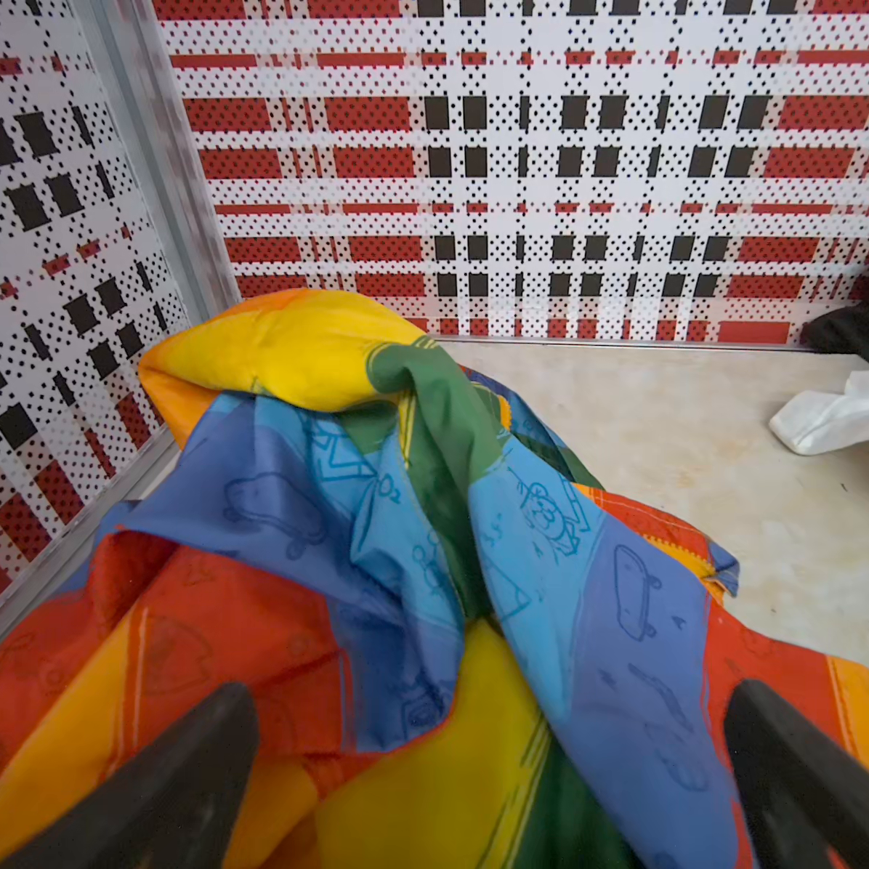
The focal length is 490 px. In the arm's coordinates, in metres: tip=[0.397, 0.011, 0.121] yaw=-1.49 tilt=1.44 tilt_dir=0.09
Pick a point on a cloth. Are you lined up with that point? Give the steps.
Cloth: at (477, 633)
Where the gripper would land if lowered straight down: (489, 824)
Offset right in the image ≈ -0.003 m
Offset up in the image ≈ 0.048 m
Image right, in the arm's axes = (cos(yaw), sin(yaw)) = (cos(-1.49), sin(-1.49)) = (0.081, -0.997)
Image up, in the arm's axes = (-sin(yaw), cos(yaw)) = (0.997, 0.081)
Move = offset right × image right + offset up × image up = -0.003 × (0.081, -0.997) + 0.048 × (0.997, 0.081) = (0.048, 0.007) m
Target = tip + move = (0.397, 0.011) + (0.048, 0.007) = (0.445, 0.018) m
Length of the move = √(0.048² + 0.007²) = 0.049 m
Lined up (within 0.02 m)? 0.049 ≥ 0.02, so no
